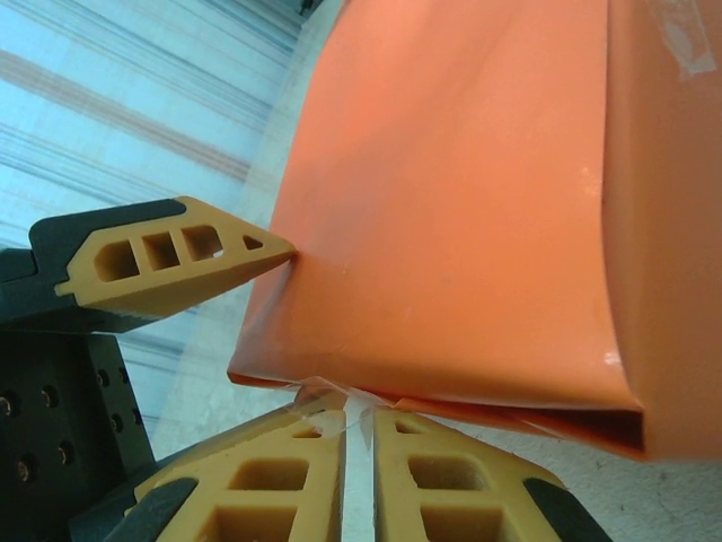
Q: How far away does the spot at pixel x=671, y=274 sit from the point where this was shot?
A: About 52 millimeters
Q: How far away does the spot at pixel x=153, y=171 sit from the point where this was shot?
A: About 650 millimeters
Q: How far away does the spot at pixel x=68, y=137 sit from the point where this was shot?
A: About 599 millimeters
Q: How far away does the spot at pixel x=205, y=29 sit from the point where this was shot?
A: About 669 millimeters
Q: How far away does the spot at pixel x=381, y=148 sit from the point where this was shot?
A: About 115 millimeters
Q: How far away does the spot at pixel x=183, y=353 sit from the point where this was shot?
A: About 646 millimeters
